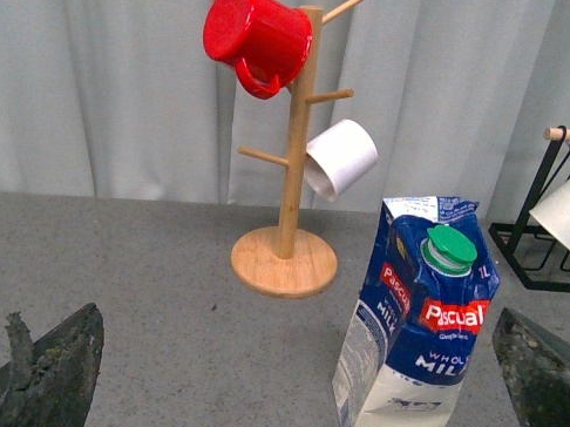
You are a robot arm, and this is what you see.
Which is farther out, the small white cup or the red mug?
The small white cup
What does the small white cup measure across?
8.7 centimeters
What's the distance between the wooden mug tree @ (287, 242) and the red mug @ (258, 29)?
25.8 centimeters
